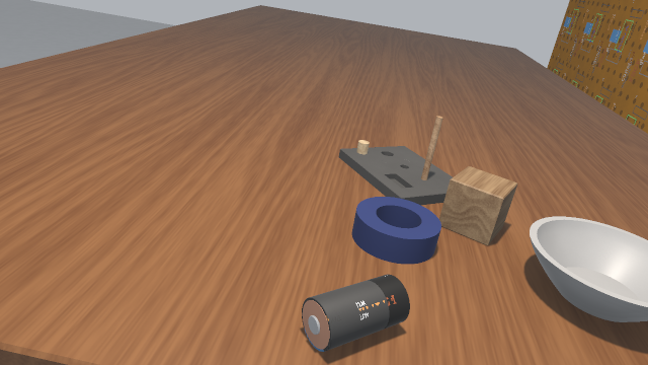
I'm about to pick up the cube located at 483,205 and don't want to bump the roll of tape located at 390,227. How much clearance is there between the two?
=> 0.8 inches
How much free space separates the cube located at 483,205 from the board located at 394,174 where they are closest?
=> 0.5 inches
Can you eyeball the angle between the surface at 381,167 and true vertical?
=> 90°
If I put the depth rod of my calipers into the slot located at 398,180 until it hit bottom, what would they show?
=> 0.2 inches
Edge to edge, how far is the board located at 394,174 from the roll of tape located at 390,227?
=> 0.9 inches
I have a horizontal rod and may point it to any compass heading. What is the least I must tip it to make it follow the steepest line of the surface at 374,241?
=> 90°
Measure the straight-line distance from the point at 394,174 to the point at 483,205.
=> 4.0 inches
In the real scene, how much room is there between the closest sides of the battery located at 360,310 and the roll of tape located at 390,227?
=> 1.8 inches
